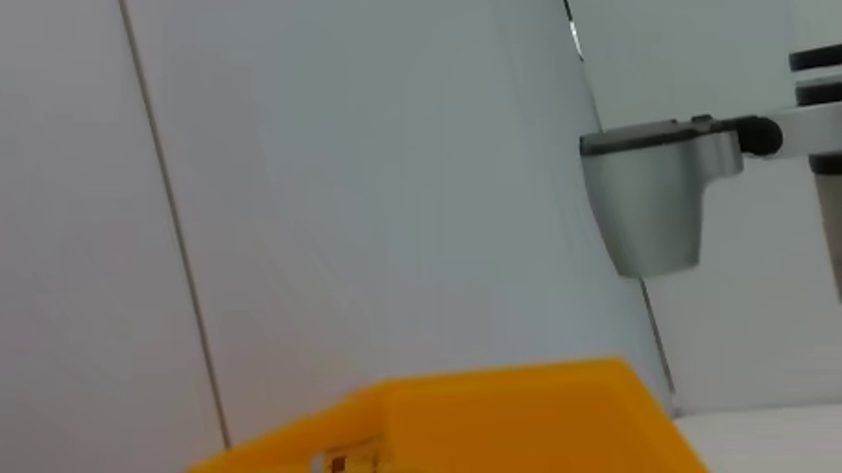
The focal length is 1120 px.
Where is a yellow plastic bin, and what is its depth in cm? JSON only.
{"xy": [567, 438], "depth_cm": 57.4}
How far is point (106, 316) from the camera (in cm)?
56.6
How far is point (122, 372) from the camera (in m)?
0.566
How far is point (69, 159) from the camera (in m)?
0.571
